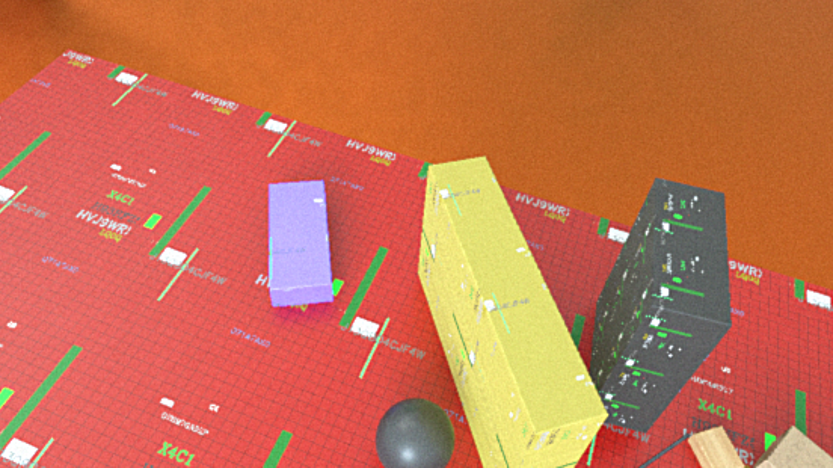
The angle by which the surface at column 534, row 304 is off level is 0 degrees.
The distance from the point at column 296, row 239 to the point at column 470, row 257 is 20.2 cm.
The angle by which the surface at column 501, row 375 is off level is 90 degrees.
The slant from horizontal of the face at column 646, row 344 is 90 degrees.
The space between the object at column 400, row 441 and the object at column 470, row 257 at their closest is 1.9 cm.
